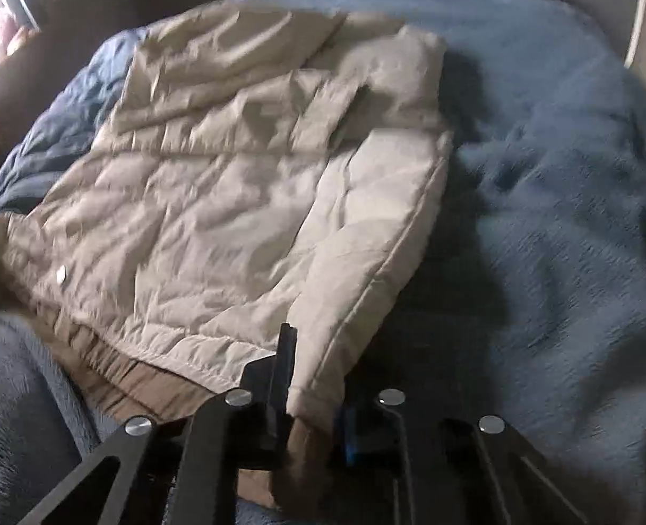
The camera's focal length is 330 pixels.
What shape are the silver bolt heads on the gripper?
round
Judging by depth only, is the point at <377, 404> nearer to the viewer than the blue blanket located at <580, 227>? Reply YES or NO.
YES
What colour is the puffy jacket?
beige
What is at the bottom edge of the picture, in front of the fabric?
black gripper fingers
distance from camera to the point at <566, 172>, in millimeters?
191
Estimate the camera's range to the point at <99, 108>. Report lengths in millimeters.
534
